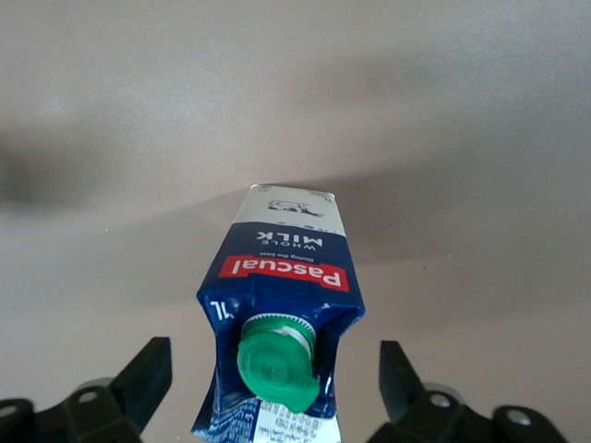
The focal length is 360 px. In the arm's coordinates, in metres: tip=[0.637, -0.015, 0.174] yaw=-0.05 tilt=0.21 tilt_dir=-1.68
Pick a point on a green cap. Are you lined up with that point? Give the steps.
Green cap: at (276, 368)
Going straight down, the gripper lands at: (275, 360)
Offset right in the picture ≈ 0.002 m
Offset up in the picture ≈ 0.016 m (measured parallel to the ground, though from here the point appears below the landing spot)
Picture right, in the arm's axes = (cos(yaw), sin(yaw)) = (cos(-0.05), sin(-0.05)) = (0.999, -0.050)
Picture up, in the arm's axes = (-sin(yaw), cos(yaw)) = (0.050, 0.999)
Move = offset right * picture right + offset up * picture up = 0.002 * (0.999, -0.050) + 0.016 * (0.050, 0.999) = (0.003, 0.016) m
Target = tip + move = (0.637, -0.015) + (0.003, 0.016) = (0.640, 0.001) m
Distance to move = sqrt(0.003^2 + 0.016^2) = 0.016 m
Lined up (within 0.02 m)? 0.016 < 0.02, so yes
